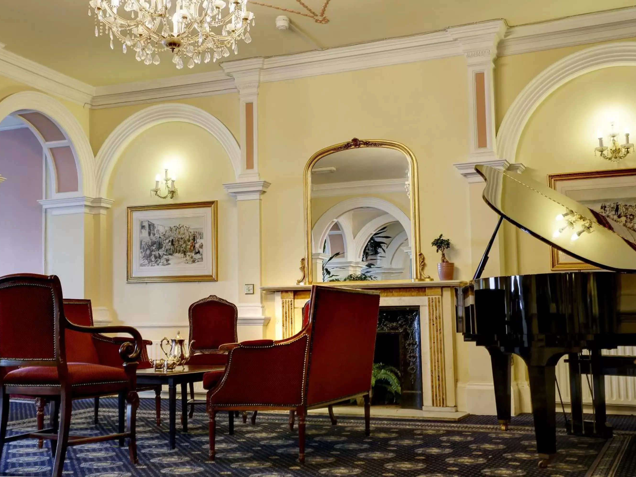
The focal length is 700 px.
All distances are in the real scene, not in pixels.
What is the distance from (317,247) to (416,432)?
220 cm

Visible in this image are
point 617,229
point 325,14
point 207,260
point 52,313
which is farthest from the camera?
point 207,260

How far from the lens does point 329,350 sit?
4.14m

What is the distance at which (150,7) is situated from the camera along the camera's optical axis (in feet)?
16.0

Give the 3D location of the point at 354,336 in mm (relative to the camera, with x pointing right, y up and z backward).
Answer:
(235, -625, -4463)

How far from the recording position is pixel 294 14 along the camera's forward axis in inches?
228

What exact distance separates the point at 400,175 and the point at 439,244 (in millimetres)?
743

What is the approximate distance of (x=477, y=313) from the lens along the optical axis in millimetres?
3864

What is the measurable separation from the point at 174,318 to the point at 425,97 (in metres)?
3.27

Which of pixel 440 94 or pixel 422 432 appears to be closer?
pixel 422 432

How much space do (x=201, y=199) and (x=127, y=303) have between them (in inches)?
53.5

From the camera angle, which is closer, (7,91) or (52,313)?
(52,313)

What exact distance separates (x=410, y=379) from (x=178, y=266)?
2610 millimetres

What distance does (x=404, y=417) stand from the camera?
556cm

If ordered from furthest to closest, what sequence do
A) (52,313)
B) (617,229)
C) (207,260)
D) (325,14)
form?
(207,260) > (325,14) > (617,229) > (52,313)

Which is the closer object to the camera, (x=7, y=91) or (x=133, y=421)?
(x=133, y=421)

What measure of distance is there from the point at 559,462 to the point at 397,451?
91cm

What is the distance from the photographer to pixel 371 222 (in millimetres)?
6285

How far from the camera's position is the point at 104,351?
5.16m

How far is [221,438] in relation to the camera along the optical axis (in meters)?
4.62

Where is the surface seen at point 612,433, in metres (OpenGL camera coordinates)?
(1.96, -1.30, -4.64)

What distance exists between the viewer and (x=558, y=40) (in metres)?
5.89

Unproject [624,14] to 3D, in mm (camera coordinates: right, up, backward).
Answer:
(2478, 1805, -5643)
